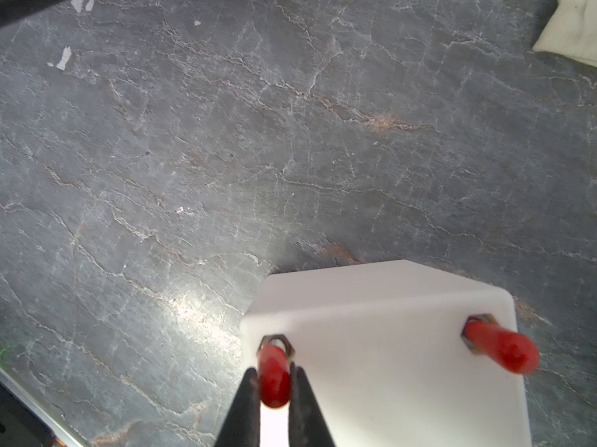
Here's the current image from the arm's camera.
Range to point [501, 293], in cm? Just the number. 11.8
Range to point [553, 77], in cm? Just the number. 23.0
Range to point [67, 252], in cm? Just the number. 22.1
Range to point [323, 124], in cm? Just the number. 22.6
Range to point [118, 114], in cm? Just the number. 22.4
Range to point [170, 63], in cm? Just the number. 22.5
